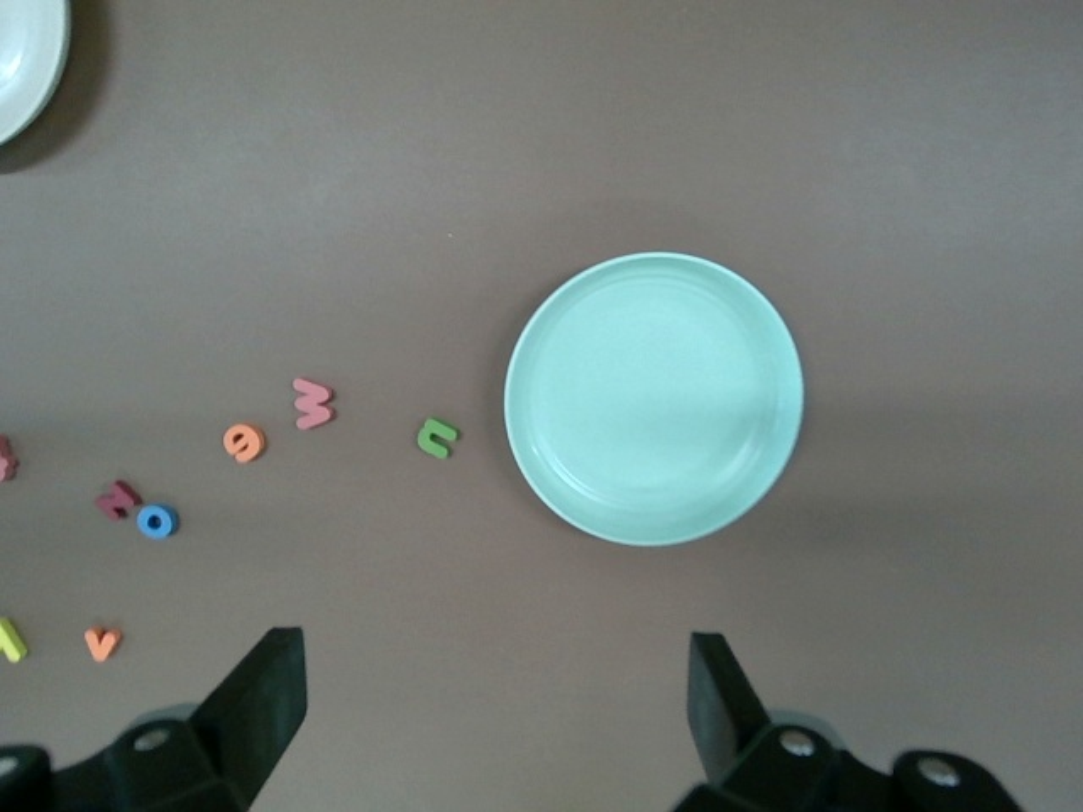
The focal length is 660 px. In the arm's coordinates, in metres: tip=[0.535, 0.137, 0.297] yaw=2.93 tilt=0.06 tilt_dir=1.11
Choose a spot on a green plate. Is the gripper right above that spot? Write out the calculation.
Green plate: pixel (654, 398)
Spot straight below the gripper: (532, 420)
Offset right in the picture ≈ 0.084 m
Offset up in the picture ≈ 0.013 m
Picture right, in the arm's axes = (cos(yaw), sin(yaw)) = (cos(2.93), sin(2.93)) = (-0.978, 0.210)
Picture up, in the arm's axes = (-sin(yaw), cos(yaw)) = (-0.210, -0.978)
Move = offset right × picture right + offset up × picture up = 0.084 × (-0.978, 0.210) + 0.013 × (-0.210, -0.978) = (-0.085, 0.005) m
Target = tip + move = (0.535, 0.137) + (-0.085, 0.005) = (0.450, 0.142) m
Distance to move = √((-0.085)² + 0.005²) = 0.085 m
Lined up (within 0.02 m)? 0.085 ≥ 0.02, so no
